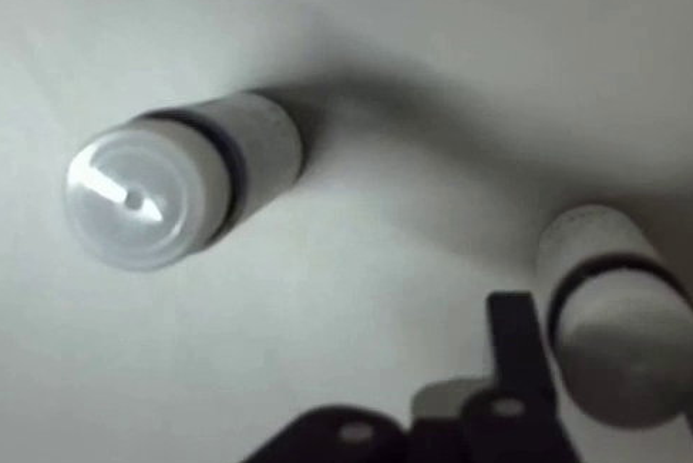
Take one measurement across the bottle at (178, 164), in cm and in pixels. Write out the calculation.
Actual size ~ 2.2 cm
Opposite edges: (155, 111), (213, 242)
Apparent size = sqrt((213 - 155)**2 + (242 - 111)**2) = 143 px
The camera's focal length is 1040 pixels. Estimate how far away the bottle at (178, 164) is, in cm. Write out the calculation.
Depth = focal length * actual size / apparent size = 1040 * 2.2 / 143 = 16.0 cm
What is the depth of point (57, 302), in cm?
23.7
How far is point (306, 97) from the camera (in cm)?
22.4
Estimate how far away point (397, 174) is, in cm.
22.7
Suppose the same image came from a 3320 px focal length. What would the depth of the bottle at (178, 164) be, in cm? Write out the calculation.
Depth = focal length * actual size / apparent size = 3320 * 2.2 / 143 = 51.1 cm
